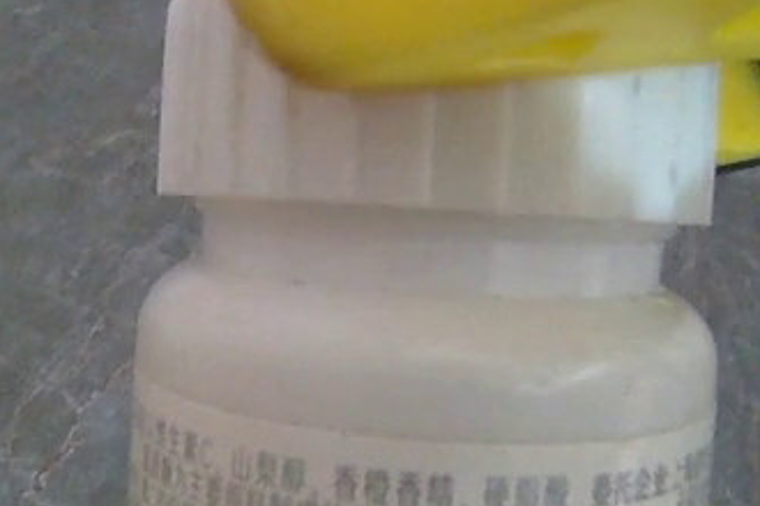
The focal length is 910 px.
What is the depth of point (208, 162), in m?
0.06
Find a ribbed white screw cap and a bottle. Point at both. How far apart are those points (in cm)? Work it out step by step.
Ribbed white screw cap: pixel (588, 146), depth ≈ 5.7 cm
Bottle: pixel (418, 456), depth ≈ 5.4 cm
Difference in the image plane ≈ 2.2 cm
Depth difference = 5.7 - 5.4 = 0.3 cm
Straight-line distance = √(difference in the image plane² + depth difference²) = √(2.2² + 0.3²) = 2.2 cm
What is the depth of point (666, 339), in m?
0.06
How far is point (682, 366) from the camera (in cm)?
6.1
